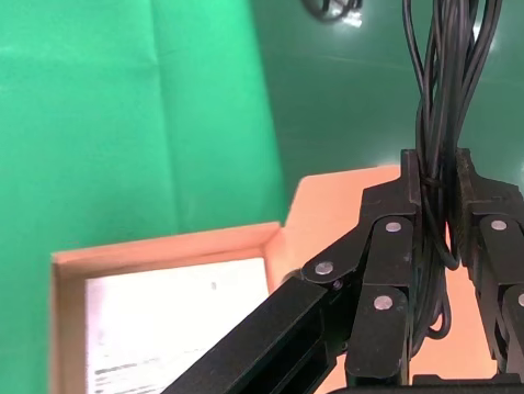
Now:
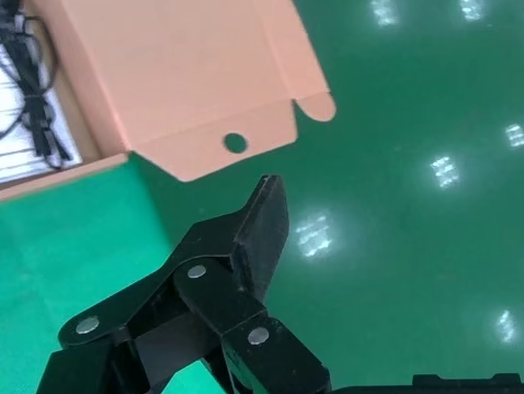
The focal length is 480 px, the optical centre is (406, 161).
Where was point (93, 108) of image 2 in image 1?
out of view
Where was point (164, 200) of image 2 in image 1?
out of view
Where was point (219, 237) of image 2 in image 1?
on the gripper
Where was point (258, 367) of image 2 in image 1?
on the gripper
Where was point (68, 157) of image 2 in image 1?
out of view
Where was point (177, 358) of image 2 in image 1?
on the gripper
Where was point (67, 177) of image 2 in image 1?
out of view
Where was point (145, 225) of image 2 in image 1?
out of view
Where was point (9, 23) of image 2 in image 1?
hidden
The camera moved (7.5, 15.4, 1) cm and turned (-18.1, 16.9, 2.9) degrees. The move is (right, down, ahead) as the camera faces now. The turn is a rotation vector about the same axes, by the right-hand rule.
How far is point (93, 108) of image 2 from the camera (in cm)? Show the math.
In image 1: out of view, so can't triangulate
Estimated depth ~ 38.0 cm
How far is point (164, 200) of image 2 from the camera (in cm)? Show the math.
In image 1: out of view, so can't triangulate
Estimated depth ~ 46.1 cm
